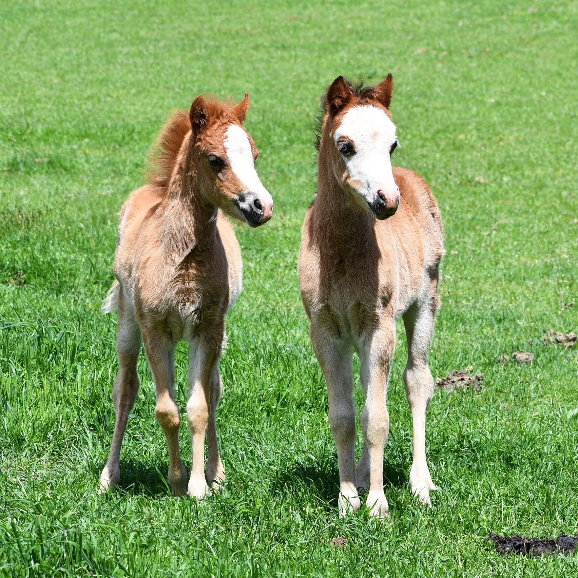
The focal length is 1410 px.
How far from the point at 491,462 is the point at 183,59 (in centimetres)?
3543

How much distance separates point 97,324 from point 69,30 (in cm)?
3714

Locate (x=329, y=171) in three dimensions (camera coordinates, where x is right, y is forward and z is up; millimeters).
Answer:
(228, 7922, 656)

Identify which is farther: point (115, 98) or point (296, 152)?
point (115, 98)

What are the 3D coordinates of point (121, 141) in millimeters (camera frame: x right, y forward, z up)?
(-3288, 27797, 2901)

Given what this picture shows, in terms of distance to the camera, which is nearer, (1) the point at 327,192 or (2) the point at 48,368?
(1) the point at 327,192

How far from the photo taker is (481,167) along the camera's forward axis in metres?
27.5

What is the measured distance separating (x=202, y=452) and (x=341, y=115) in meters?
2.10

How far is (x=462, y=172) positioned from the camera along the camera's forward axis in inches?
1054

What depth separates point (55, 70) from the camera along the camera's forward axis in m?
38.6

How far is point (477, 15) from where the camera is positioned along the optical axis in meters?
52.7

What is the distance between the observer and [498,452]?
8945mm

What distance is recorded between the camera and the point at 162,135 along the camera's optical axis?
353 inches

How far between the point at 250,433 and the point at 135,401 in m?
0.80

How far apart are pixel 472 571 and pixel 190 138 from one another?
311 cm

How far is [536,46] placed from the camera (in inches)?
1794

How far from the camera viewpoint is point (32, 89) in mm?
34281

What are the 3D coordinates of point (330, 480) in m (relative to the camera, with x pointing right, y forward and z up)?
(0.25, 8.44, -1.14)

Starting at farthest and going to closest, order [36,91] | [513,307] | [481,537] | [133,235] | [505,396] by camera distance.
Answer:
[36,91] → [513,307] → [505,396] → [133,235] → [481,537]

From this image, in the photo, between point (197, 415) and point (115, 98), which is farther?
point (115, 98)

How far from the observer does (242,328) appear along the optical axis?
1240 cm

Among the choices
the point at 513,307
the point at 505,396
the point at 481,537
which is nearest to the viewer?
the point at 481,537

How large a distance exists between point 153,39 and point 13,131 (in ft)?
68.4
